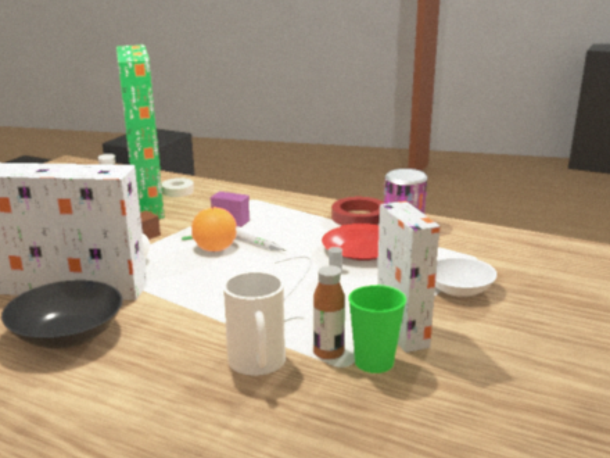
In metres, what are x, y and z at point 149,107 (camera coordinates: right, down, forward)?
(-0.288, -0.223, 1.353)

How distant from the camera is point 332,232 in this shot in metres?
1.33

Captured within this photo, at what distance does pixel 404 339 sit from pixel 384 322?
0.09 meters

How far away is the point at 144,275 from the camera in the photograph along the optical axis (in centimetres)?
116.7

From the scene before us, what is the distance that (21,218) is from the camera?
1.09 metres

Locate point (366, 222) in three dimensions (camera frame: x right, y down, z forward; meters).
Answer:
(0.115, -0.011, 1.383)

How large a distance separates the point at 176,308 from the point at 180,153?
1.77 metres

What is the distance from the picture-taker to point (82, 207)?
3.528 ft

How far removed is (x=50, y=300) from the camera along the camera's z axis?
3.543ft

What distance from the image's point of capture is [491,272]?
115.2 centimetres

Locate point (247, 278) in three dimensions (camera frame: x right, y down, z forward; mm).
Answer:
(-77, 65, 967)

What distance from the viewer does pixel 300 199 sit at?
1537mm

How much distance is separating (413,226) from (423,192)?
40.1 cm

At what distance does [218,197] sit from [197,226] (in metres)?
0.14

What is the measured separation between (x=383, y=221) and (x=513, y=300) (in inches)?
10.76

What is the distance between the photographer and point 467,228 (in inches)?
54.51

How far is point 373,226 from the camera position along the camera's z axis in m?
1.35
